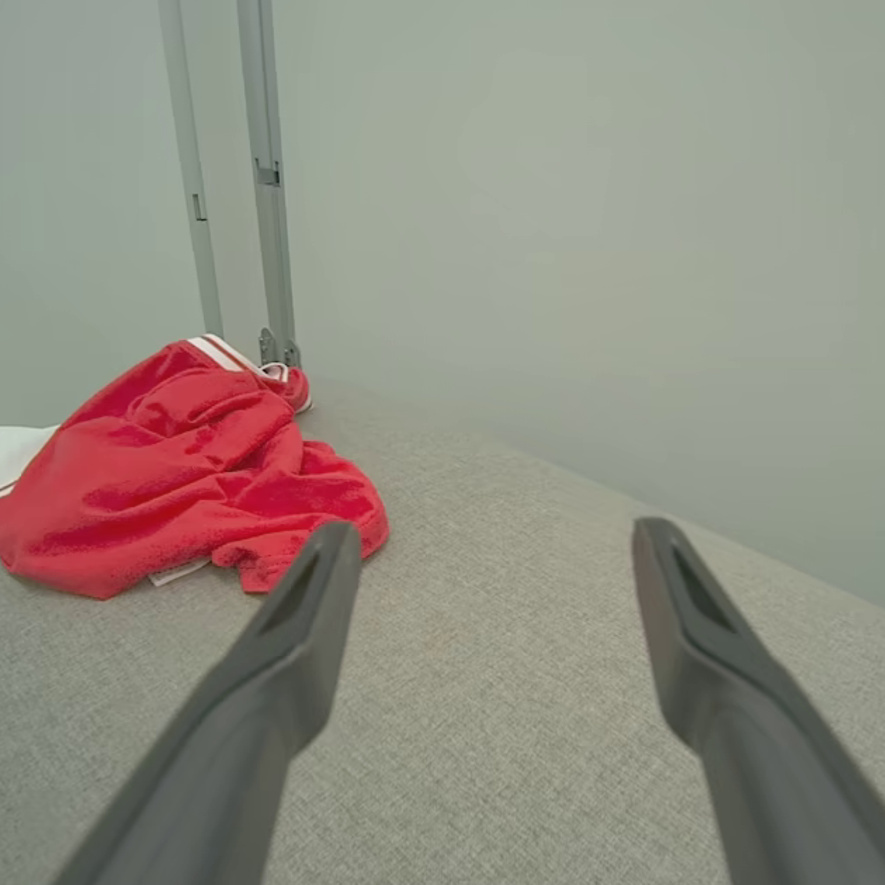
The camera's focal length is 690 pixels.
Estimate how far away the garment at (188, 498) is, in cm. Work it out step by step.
Real size: about 14.6 cm
Edges: (50, 585), (299, 430)
Size in the image = sqrt((299 - 50)^2 + (585 - 430)^2) = 293 px
Depth = focal length * real size / size in the image = 690 * 14.6 / 293 = 34.4 cm
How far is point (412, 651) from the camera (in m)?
0.282
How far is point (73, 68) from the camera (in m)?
0.699
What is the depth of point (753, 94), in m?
0.525
